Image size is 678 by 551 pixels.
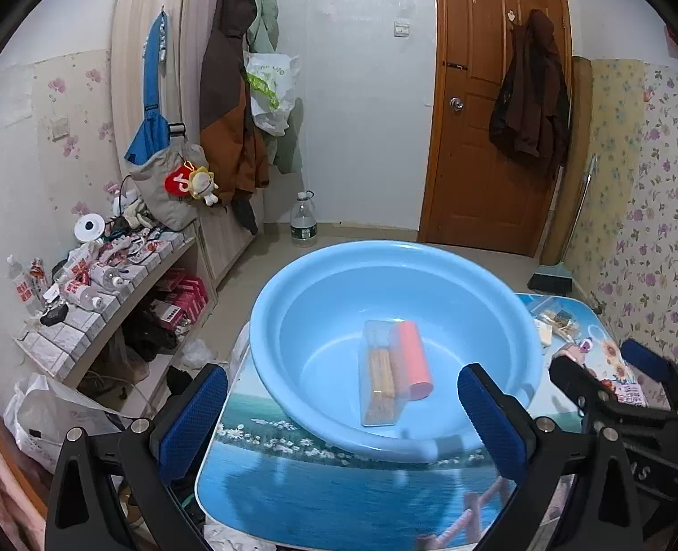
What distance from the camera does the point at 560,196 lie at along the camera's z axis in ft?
4.177

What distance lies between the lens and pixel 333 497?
171 millimetres

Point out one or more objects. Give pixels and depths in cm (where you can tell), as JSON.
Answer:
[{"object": "pink cylinder", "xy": [414, 358]}, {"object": "blue basin", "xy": [499, 304], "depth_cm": 25.1}]

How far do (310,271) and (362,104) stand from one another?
1.370 metres

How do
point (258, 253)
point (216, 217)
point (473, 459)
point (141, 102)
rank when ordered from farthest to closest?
1. point (258, 253)
2. point (216, 217)
3. point (141, 102)
4. point (473, 459)

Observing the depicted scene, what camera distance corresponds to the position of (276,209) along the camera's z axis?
1.704m

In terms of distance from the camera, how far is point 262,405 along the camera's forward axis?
24.6cm

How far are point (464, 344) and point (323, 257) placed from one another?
19.0cm

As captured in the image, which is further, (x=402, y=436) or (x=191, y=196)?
(x=191, y=196)

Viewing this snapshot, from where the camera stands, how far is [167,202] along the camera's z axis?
31.52 inches

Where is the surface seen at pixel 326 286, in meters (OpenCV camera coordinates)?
(-0.014, 0.013, 0.310)

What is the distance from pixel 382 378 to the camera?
0.213m

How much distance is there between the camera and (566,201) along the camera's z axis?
1.216 meters

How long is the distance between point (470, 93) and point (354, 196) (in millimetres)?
940

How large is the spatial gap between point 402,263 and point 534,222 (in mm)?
1727

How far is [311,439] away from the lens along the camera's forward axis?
0.218 metres

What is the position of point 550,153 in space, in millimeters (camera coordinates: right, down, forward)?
(1150, -686, 1069)

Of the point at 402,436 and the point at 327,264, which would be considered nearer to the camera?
the point at 402,436
